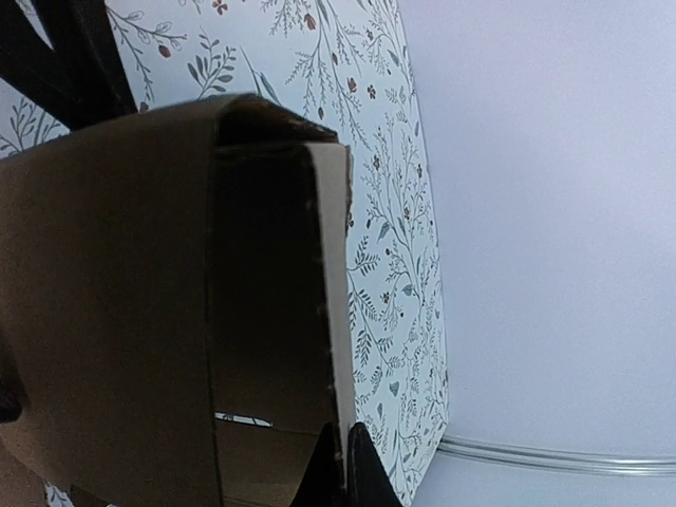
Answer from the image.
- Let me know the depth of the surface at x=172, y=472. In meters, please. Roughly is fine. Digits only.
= 0.06
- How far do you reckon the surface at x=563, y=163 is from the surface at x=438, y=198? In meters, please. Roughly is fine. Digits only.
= 0.18
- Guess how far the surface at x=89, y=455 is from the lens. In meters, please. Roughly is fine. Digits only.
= 0.07
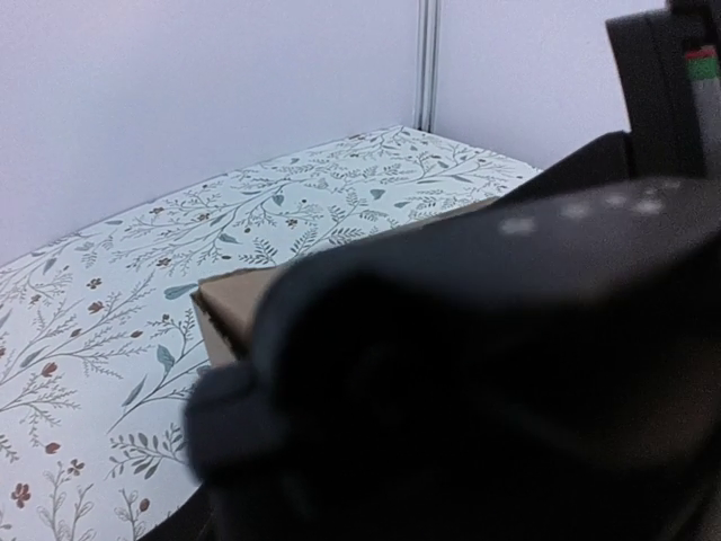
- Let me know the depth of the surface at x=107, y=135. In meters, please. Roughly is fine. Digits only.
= 0.38
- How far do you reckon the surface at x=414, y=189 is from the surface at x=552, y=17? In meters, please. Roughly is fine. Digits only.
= 0.39
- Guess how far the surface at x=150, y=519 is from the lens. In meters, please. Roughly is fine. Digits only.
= 0.15
